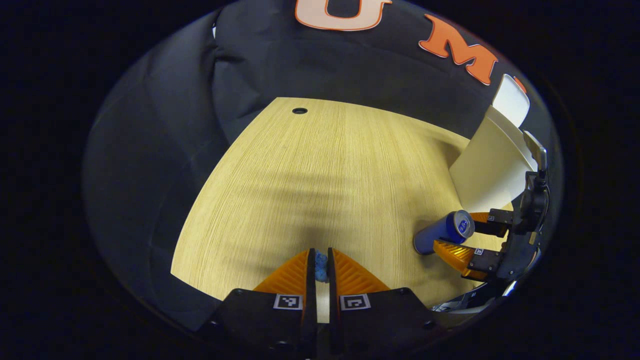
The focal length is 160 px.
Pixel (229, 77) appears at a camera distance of 0.353m.
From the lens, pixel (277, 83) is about 0.492m away.
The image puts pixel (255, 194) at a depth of 0.267m.
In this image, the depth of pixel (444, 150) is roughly 0.445m.
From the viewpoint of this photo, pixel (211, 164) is 0.498m away.
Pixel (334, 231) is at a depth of 0.238m.
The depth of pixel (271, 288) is 0.077m.
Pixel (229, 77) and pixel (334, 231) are 0.600m apart.
